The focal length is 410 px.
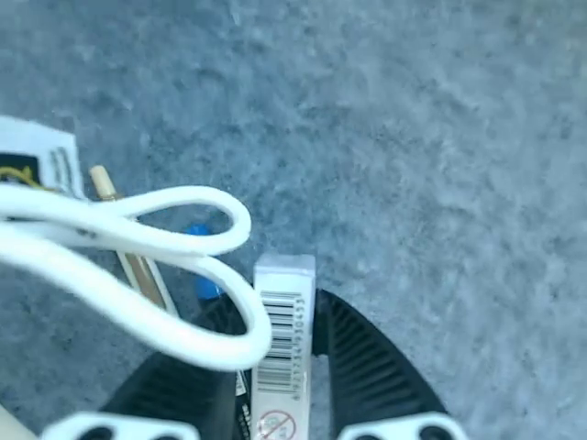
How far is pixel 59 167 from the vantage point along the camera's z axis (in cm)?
16.3

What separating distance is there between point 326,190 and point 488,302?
0.08m

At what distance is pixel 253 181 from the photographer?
167 millimetres

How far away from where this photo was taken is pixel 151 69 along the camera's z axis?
0.17 meters

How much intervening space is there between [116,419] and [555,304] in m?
0.17

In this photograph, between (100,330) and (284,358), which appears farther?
(100,330)

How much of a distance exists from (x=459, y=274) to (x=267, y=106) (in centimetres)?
10.4

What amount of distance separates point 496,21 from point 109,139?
16.5 cm

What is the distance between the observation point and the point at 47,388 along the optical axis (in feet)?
0.54

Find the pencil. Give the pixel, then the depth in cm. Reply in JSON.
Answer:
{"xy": [138, 266], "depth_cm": 16.2}

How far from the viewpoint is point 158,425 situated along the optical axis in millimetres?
73

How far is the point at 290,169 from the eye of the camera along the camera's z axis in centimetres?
16.8

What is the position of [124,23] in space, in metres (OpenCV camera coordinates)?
(-0.073, -0.080, 0.168)

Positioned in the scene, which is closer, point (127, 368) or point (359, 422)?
point (359, 422)

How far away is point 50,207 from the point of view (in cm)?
8.3

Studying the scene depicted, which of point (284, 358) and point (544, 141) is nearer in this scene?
point (284, 358)

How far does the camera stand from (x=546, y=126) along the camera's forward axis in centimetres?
17.0

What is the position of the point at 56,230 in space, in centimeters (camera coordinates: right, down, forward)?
(-5.3, 0.2, 8.9)
